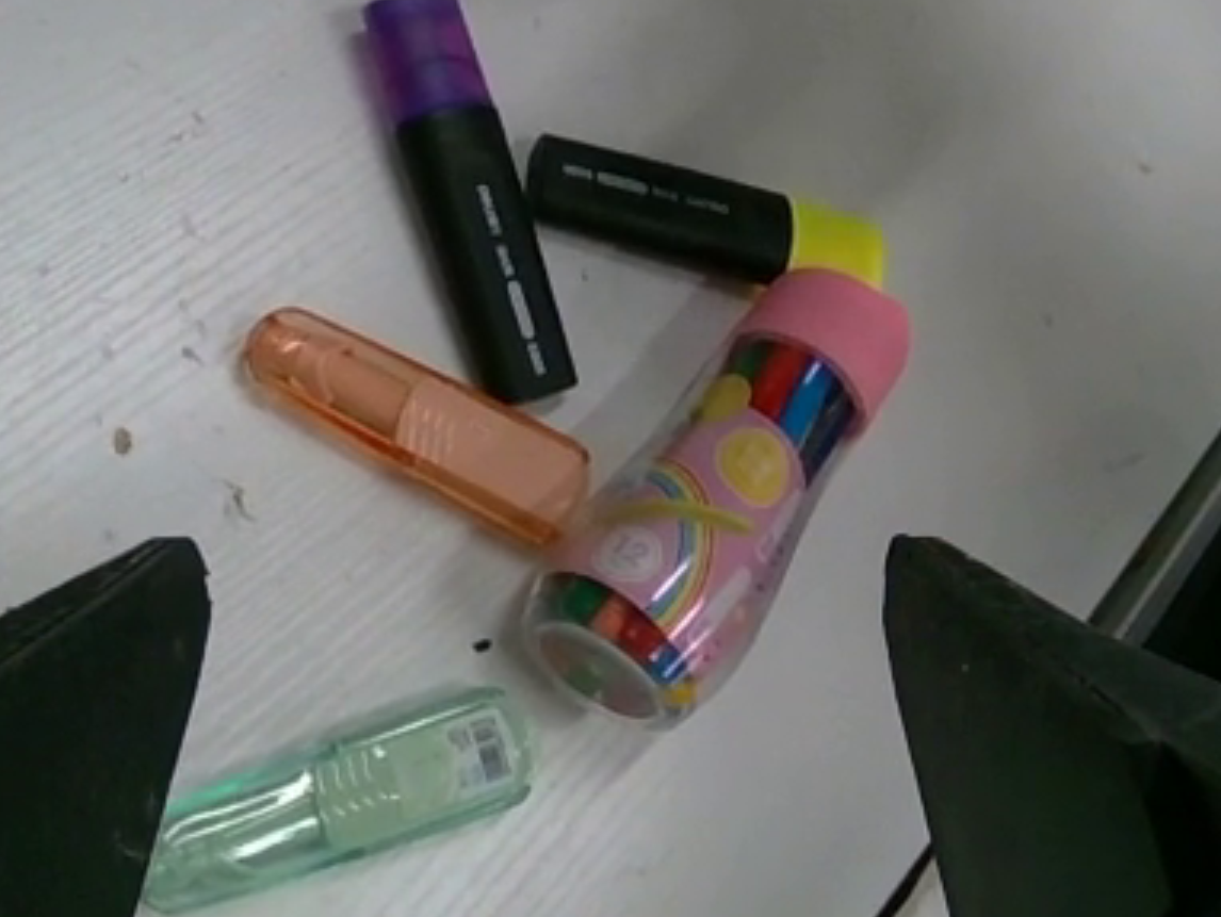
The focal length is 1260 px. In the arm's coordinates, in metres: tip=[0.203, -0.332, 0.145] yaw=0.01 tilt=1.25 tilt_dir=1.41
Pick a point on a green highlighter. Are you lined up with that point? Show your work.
Green highlighter: pixel (337, 797)
Going straight down, the gripper lands at: (276, 690)
Error right in the image ≈ 0.012 m
Error up in the image ≈ -0.022 m
Image right, in the arm's axes = (cos(yaw), sin(yaw)) = (cos(0.01), sin(0.01)) = (1.000, 0.010)
Image up, in the arm's axes = (-sin(yaw), cos(yaw)) = (-0.010, 1.000)
Move = error right × image right + error up × image up = 0.012 × (1.000, 0.010) + (-0.022) × (-0.010, 1.000) = (0.012, -0.022) m
Target = tip + move = (0.203, -0.332) + (0.012, -0.022) = (0.215, -0.354) m
Distance to move = √(0.012² + (-0.022)²) = 0.025 m
Lined up (within 0.02 m)? 0.025 ≥ 0.02, so no
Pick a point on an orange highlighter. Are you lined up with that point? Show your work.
Orange highlighter: pixel (413, 420)
Going straight down, the gripper lands at: (276, 690)
Error right in the image ≈ 0.024 m
Error up in the image ≈ 0.060 m
Image right, in the arm's axes = (cos(yaw), sin(yaw)) = (cos(0.01), sin(0.01)) = (1.000, 0.010)
Image up, in the arm's axes = (-sin(yaw), cos(yaw)) = (-0.010, 1.000)
Move = error right × image right + error up × image up = 0.024 × (1.000, 0.010) + 0.060 × (-0.010, 1.000) = (0.023, 0.060) m
Target = tip + move = (0.203, -0.332) + (0.023, 0.060) = (0.226, -0.272) m
Distance to move = √(0.023² + 0.060²) = 0.064 m
Lined up (within 0.02 m)? 0.064 ≥ 0.02, so no
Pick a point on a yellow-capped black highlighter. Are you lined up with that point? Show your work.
Yellow-capped black highlighter: pixel (704, 225)
Going straight down, the gripper lands at: (276, 690)
Error right in the image ≈ 0.101 m
Error up in the image ≈ 0.124 m
Image right, in the arm's axes = (cos(yaw), sin(yaw)) = (cos(0.01), sin(0.01)) = (1.000, 0.010)
Image up, in the arm's axes = (-sin(yaw), cos(yaw)) = (-0.010, 1.000)
Move = error right × image right + error up × image up = 0.101 × (1.000, 0.010) + 0.124 × (-0.010, 1.000) = (0.100, 0.125) m
Target = tip + move = (0.203, -0.332) + (0.100, 0.125) = (0.303, -0.207) m
Distance to move = √(0.100² + 0.125²) = 0.160 m
Lined up (within 0.02 m)? 0.160 ≥ 0.02, so no
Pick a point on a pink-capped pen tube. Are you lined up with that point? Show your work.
Pink-capped pen tube: pixel (720, 490)
Going straight down, the gripper lands at: (276, 690)
Error right in the image ≈ 0.086 m
Error up in the image ≈ 0.043 m
Image right, in the arm's axes = (cos(yaw), sin(yaw)) = (cos(0.01), sin(0.01)) = (1.000, 0.010)
Image up, in the arm's axes = (-sin(yaw), cos(yaw)) = (-0.010, 1.000)
Move = error right × image right + error up × image up = 0.086 × (1.000, 0.010) + 0.043 × (-0.010, 1.000) = (0.086, 0.044) m
Target = tip + move = (0.203, -0.332) + (0.086, 0.044) = (0.289, -0.288) m
Distance to move = √(0.086² + 0.044²) = 0.097 m
Lined up (within 0.02 m)? 0.097 ≥ 0.02, so no
